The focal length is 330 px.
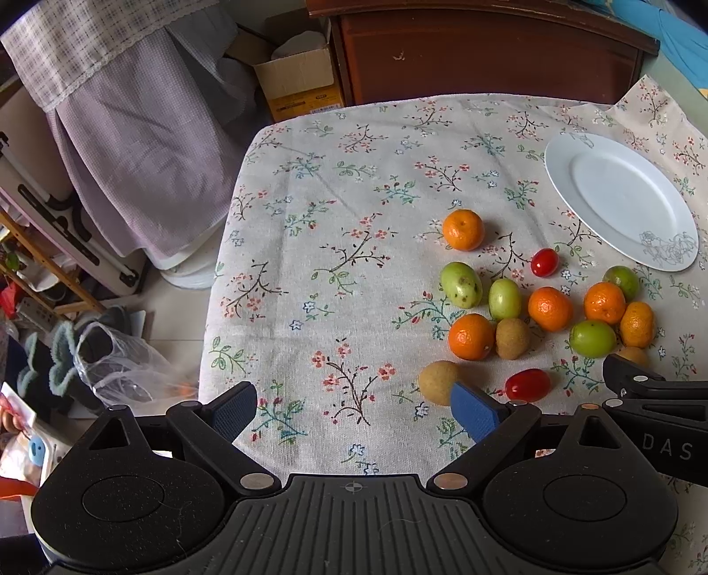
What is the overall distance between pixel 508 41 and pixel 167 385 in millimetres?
717

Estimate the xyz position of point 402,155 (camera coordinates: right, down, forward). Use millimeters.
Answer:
(49, -158, 321)

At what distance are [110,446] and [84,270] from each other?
790 mm

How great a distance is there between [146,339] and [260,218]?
567 mm

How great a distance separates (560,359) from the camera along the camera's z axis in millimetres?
194

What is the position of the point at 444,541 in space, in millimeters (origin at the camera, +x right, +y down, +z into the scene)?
(15, 40, 44)

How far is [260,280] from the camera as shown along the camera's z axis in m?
0.257

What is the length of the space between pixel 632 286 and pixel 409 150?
0.845 ft

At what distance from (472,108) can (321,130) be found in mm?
192

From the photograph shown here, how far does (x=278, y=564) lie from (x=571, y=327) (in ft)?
0.774

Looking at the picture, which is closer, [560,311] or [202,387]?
[560,311]

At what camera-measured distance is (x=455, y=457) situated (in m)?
0.177

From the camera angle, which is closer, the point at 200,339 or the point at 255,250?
the point at 255,250

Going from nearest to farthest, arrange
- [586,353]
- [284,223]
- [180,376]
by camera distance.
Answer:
[586,353] → [284,223] → [180,376]

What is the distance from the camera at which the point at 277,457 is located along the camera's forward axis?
0.610 feet

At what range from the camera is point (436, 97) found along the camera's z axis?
14.25 inches

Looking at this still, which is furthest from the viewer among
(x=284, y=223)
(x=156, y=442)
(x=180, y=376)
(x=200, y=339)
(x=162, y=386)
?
(x=200, y=339)

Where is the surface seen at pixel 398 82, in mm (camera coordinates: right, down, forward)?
(55, -286, 350)

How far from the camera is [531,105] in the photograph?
13.67 inches

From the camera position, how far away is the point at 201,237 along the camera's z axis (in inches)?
22.80

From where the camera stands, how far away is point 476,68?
0.325 m

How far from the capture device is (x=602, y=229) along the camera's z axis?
22.8 centimetres

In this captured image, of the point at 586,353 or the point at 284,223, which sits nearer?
the point at 586,353
